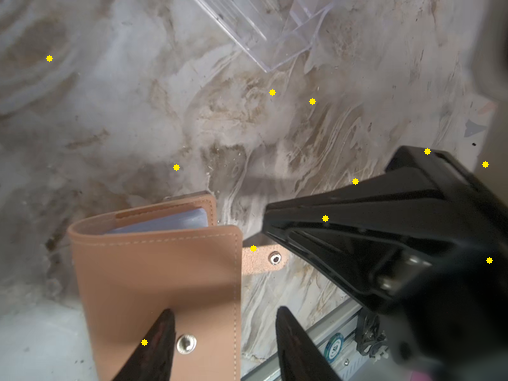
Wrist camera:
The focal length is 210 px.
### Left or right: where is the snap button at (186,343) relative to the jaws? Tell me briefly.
Looks like left.

